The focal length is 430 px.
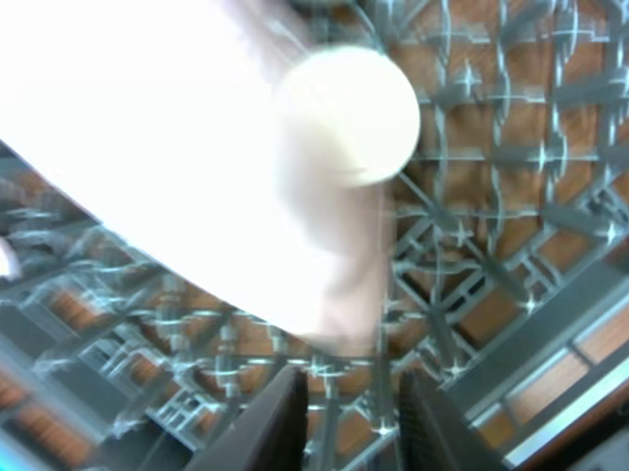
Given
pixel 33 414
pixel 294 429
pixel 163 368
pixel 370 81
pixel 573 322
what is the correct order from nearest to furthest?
pixel 294 429, pixel 370 81, pixel 573 322, pixel 33 414, pixel 163 368

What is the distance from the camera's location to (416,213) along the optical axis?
0.292m

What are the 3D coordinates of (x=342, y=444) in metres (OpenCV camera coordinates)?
(0.023, 0.168, 0.340)

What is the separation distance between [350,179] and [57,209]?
0.239 m

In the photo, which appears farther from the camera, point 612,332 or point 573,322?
point 573,322

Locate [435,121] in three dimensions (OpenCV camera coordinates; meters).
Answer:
(0.082, -0.077, 0.279)

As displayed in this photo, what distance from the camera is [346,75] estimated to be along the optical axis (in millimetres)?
178

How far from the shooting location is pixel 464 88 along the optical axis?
27.5 cm

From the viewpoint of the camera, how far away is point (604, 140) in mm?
266

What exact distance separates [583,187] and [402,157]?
17.5cm

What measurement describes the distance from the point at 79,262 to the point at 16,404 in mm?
100

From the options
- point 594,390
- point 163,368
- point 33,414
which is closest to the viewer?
point 594,390

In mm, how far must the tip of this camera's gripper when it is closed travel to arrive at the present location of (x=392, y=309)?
222

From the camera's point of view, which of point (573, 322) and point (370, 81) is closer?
point (370, 81)

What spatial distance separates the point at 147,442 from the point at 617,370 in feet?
1.019

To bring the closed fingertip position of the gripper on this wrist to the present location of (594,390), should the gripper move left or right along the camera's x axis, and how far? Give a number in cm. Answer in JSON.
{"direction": "right", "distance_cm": 13.9}

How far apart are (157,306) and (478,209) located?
0.248 meters

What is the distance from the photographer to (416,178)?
288 mm

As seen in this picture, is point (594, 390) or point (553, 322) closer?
point (594, 390)

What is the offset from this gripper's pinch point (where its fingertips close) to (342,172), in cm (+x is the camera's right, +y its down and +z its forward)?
(0.5, -6.2, 9.1)

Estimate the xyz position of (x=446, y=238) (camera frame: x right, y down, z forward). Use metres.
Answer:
(0.093, 0.002, 0.292)

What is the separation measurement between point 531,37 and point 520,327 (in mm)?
197

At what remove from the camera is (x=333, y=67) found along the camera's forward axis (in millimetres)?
178

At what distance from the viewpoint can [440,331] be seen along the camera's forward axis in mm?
305

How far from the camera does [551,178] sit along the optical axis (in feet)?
0.909

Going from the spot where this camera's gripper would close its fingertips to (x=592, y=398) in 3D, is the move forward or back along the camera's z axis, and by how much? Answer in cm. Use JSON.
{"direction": "forward", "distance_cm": 11.6}

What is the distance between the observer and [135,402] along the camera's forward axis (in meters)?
0.334
